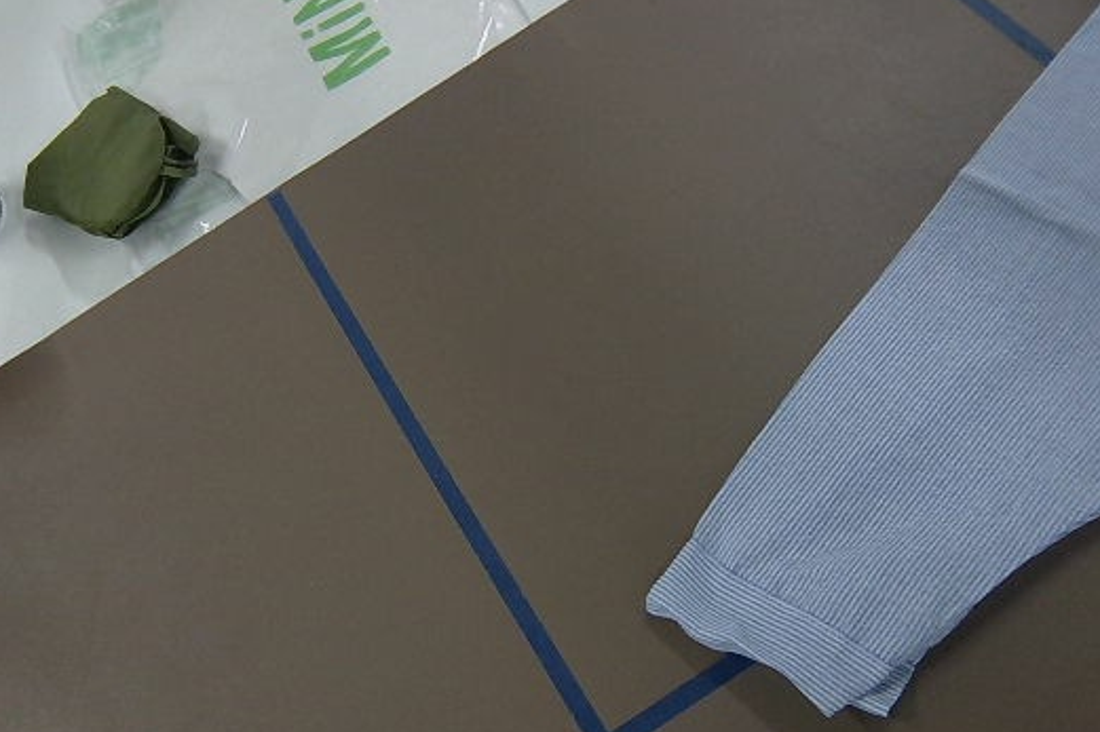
Prompt: How wide is the green pouch where the fingers would close on it in mm?
Response: 109

